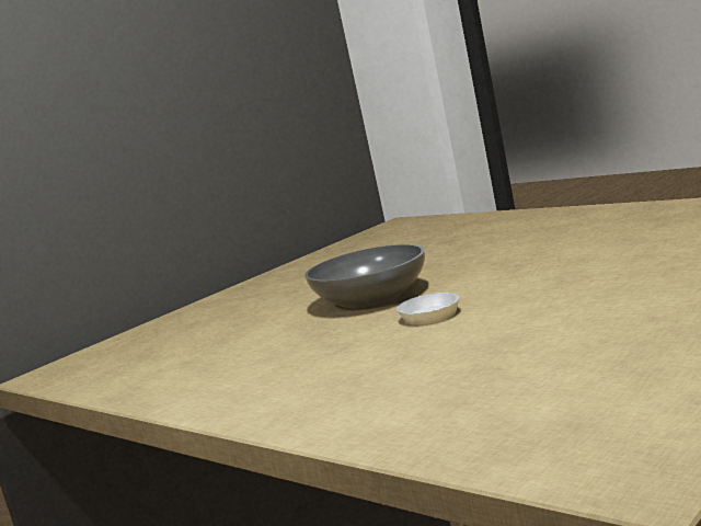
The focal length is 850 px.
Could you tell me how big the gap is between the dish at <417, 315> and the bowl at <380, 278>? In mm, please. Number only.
36

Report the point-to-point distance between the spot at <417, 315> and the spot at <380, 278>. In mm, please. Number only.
92

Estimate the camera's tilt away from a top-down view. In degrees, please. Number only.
78

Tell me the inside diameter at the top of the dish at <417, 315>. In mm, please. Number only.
66

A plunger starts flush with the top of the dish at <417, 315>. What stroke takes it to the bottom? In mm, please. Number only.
13

